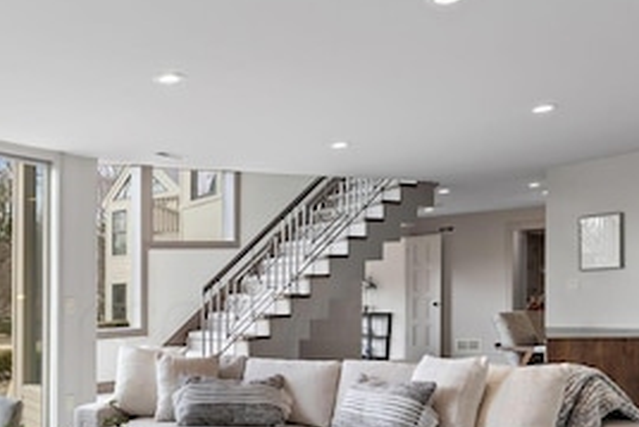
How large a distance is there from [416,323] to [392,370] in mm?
7990

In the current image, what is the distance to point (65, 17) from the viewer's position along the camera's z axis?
3.16 m

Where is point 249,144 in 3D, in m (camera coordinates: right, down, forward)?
(-0.55, -0.50, 5.84)

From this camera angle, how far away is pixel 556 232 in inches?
323

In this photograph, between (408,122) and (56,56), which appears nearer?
(56,56)

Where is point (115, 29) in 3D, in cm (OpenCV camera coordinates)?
(-89, -78, 333)

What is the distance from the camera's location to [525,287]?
11.5 m

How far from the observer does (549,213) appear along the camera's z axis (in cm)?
826

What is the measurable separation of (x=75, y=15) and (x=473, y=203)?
8244 millimetres

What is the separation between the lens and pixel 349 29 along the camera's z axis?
352cm

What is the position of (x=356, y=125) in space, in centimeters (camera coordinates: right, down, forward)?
(23, -58, 543)

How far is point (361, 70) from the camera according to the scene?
4134 millimetres

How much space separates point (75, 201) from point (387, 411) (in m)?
3.49

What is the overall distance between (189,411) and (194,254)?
5951mm

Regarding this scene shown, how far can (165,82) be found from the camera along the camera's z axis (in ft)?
13.6

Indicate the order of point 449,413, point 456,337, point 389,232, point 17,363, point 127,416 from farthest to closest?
point 456,337, point 389,232, point 17,363, point 127,416, point 449,413

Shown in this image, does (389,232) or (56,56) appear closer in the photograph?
(56,56)

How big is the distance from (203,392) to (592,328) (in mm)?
4813

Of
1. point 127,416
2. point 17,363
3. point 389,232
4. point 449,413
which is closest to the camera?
point 449,413

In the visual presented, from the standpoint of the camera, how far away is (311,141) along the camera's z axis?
5.90m

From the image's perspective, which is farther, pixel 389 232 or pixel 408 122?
pixel 389 232

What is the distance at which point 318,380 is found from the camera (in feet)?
13.2

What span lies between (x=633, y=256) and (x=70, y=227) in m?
5.23
